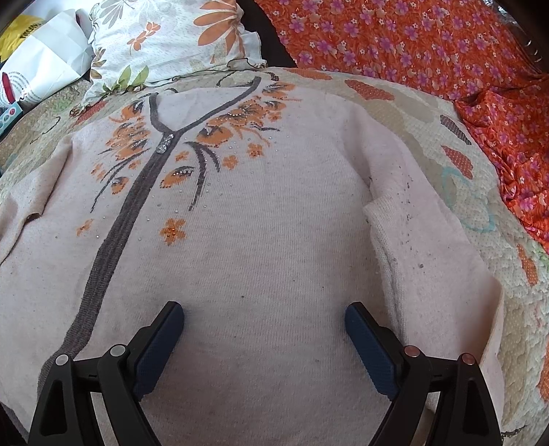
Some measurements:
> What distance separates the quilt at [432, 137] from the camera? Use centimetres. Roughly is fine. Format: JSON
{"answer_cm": 24}
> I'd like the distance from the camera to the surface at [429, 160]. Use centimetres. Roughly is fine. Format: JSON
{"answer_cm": 21}
